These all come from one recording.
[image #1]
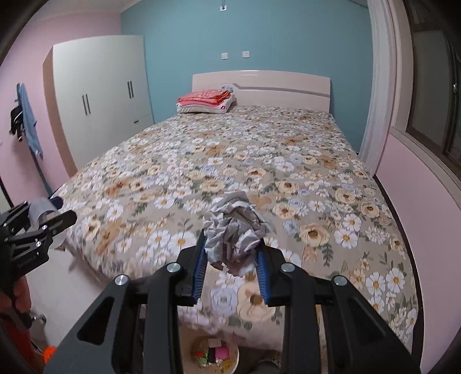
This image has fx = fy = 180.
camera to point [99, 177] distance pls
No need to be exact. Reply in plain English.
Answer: Relative to the camera, point [99, 177] sits at a depth of 31 inches.
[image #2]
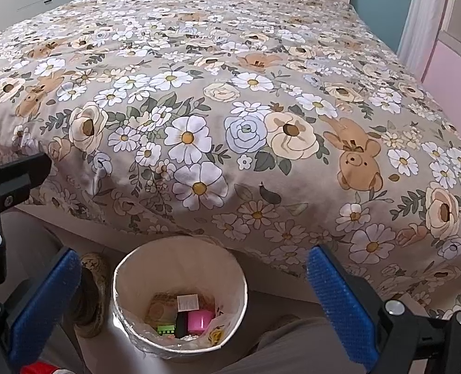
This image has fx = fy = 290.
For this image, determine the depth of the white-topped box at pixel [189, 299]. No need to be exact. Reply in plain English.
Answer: The camera depth at the white-topped box at pixel [189, 299] is 27 inches.
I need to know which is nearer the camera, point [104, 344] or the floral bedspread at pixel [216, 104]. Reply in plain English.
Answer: Of the floral bedspread at pixel [216, 104] and point [104, 344], the one nearer the lens is the floral bedspread at pixel [216, 104].
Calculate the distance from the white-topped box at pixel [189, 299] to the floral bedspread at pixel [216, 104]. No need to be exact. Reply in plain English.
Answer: The distance from the white-topped box at pixel [189, 299] to the floral bedspread at pixel [216, 104] is 20 inches.
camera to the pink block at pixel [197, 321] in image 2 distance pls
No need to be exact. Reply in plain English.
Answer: The photo places the pink block at pixel [197, 321] in image 2 at a depth of 26 inches.
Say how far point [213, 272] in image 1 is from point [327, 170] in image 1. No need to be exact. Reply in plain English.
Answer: Point [327, 170] in image 1 lies at a distance from point [213, 272] in image 1 of about 26 inches.
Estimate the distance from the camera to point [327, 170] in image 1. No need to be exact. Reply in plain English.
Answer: The estimated depth of point [327, 170] in image 1 from the camera is 28 inches.
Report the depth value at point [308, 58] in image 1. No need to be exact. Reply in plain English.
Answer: Relative to the camera, point [308, 58] in image 1 sits at a depth of 58 inches.
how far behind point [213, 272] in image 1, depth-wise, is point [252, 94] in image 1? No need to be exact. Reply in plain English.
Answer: Along the optical axis, point [252, 94] in image 1 lies beyond point [213, 272] in image 1 by 61 inches.
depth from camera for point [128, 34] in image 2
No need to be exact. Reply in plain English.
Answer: Point [128, 34] in image 2 appears at a camera distance of 27 inches.
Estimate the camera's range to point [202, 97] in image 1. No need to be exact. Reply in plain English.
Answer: The z-distance from the camera to point [202, 97] in image 1 is 68 inches.
